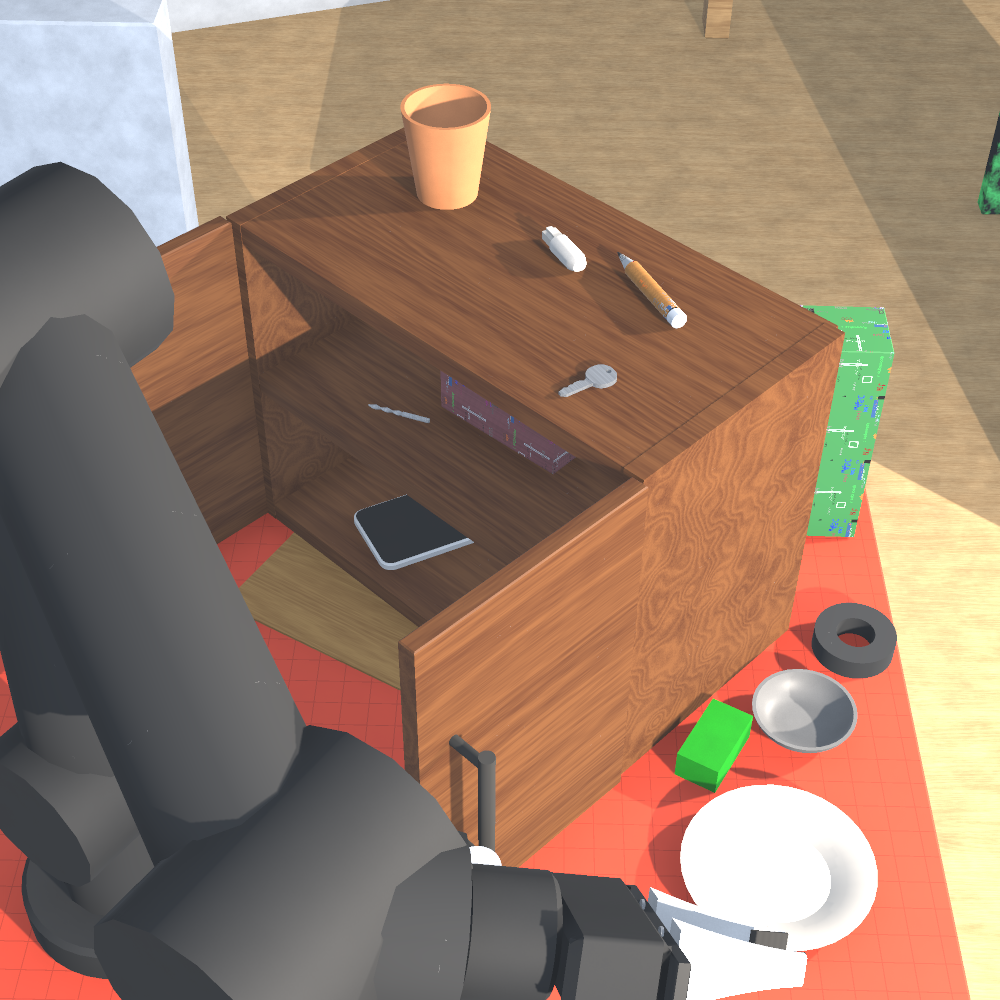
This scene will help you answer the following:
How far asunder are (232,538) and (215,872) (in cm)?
82.5

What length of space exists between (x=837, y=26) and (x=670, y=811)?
3.021 metres

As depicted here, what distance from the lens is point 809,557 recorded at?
142.9 cm

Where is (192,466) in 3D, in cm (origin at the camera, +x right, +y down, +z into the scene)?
(-25.6, -2.8, 135.4)

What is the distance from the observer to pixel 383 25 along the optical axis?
3834mm

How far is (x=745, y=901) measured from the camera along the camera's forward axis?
1.170 meters

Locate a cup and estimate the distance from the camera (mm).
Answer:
[446,150], 1215 mm

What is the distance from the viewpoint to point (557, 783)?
116.2 centimetres

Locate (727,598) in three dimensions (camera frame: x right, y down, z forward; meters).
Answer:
(0.173, 0.075, 1.234)

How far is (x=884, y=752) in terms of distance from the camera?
127.3 cm

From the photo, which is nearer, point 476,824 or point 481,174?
point 476,824

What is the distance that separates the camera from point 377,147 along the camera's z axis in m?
1.325

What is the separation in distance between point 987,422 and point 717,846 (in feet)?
5.850

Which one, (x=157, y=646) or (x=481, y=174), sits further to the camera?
(x=481, y=174)

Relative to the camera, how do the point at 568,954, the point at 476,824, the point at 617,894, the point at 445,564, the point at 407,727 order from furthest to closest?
1. the point at 445,564
2. the point at 476,824
3. the point at 407,727
4. the point at 617,894
5. the point at 568,954

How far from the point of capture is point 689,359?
112.7 cm

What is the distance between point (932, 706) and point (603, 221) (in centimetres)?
132.3

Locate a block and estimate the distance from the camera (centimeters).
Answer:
(713,745), 124.5 centimeters

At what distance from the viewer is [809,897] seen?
3.847ft
